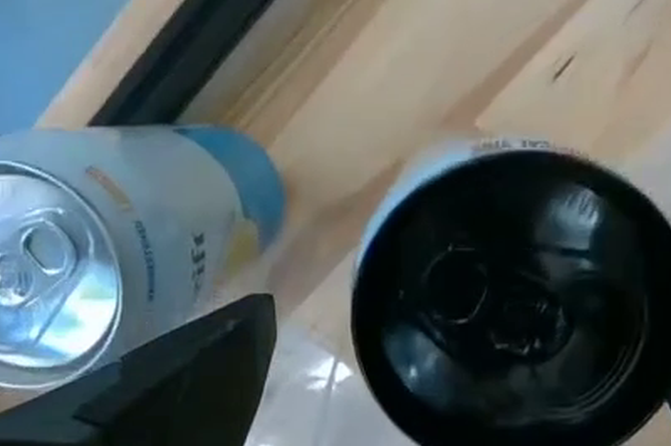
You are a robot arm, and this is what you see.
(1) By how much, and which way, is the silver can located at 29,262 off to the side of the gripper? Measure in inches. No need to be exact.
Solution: Left: 4 in.
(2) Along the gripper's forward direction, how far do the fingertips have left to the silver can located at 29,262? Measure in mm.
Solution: About 14 mm.
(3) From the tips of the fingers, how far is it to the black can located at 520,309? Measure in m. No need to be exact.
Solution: About 0.02 m.
